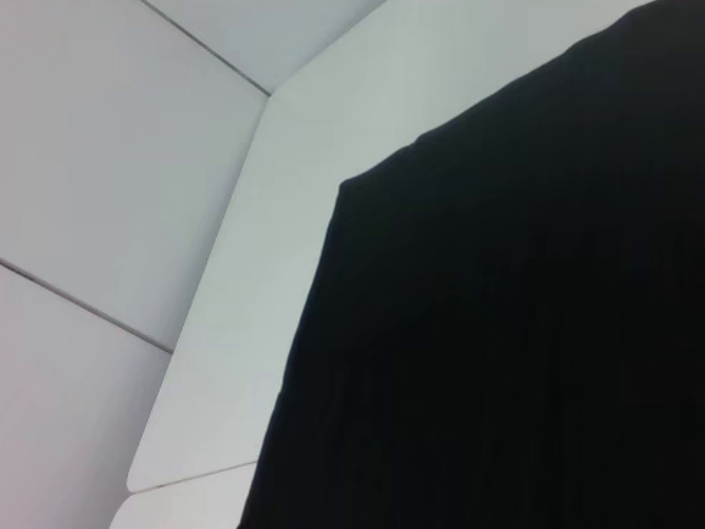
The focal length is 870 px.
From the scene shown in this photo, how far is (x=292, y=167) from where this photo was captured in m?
1.04

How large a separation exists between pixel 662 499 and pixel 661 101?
0.864 feet

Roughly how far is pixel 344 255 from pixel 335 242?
0.03 metres

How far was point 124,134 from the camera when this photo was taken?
1.18 meters

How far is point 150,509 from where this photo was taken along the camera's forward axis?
2.871 feet

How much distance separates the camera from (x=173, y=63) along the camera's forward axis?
1244 mm

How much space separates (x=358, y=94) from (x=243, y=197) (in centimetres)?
24.1

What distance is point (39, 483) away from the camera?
100.3 centimetres

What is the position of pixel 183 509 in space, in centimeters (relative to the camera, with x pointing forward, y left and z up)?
(81.5, 15.6, -22.6)

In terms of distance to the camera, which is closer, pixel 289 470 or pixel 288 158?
pixel 289 470

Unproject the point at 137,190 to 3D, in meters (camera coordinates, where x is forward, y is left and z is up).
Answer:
(1.171, 0.289, 0.100)

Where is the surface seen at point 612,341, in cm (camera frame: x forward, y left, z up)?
(48.4, -14.3, -4.2)

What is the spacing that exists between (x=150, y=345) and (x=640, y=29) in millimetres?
751

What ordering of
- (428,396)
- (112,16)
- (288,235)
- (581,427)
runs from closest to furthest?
(581,427) < (428,396) < (288,235) < (112,16)

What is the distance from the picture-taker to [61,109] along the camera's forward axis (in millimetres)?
1120

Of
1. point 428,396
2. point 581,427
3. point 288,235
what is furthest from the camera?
point 288,235

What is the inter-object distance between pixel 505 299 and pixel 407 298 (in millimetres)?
115

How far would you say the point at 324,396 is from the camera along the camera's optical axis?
0.70 m

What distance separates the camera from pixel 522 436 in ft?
1.65

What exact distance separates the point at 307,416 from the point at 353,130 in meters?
0.36

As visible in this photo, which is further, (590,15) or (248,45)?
(248,45)

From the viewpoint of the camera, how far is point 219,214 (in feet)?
4.04

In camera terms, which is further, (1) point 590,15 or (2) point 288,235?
(2) point 288,235
